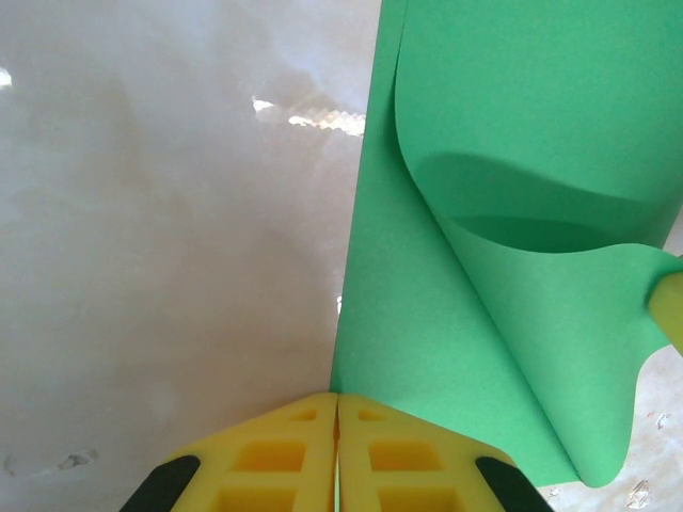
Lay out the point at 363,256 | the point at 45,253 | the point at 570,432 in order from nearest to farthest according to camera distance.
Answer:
1. the point at 45,253
2. the point at 363,256
3. the point at 570,432

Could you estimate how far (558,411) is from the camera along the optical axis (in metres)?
0.116

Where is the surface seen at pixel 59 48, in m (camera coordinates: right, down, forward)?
(-0.036, -0.027, 0.054)

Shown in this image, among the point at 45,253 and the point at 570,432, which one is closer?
the point at 45,253

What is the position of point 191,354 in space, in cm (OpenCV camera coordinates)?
(-2.6, 1.7, 7.7)

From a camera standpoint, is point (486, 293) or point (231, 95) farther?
point (486, 293)

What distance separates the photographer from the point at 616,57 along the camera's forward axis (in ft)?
0.287

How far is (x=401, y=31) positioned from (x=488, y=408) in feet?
0.308

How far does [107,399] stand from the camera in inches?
2.90

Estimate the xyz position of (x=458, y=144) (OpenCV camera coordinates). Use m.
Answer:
(0.024, -0.022, 0.081)

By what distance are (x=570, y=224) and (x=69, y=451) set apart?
11.5cm

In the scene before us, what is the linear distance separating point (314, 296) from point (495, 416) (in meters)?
0.069

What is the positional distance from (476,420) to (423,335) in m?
0.037

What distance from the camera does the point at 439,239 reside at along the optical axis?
87 millimetres

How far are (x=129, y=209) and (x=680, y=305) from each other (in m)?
0.104

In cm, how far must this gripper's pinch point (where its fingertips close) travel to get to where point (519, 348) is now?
4.6

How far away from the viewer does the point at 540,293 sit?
0.286 feet

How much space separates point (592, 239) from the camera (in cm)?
10.4

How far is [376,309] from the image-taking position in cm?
8.8

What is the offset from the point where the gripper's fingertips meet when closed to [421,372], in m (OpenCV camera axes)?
(0.020, -0.008, 0.005)

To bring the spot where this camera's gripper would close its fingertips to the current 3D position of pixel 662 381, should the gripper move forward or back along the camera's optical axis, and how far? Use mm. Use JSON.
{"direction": "forward", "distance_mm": 58}

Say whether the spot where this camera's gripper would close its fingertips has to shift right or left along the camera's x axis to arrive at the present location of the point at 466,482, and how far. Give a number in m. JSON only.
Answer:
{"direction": "right", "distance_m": 0.017}

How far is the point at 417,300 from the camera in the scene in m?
0.091

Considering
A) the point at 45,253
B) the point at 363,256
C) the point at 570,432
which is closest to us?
the point at 45,253

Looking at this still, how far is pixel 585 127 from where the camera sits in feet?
0.299

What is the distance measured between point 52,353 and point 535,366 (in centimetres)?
10.3
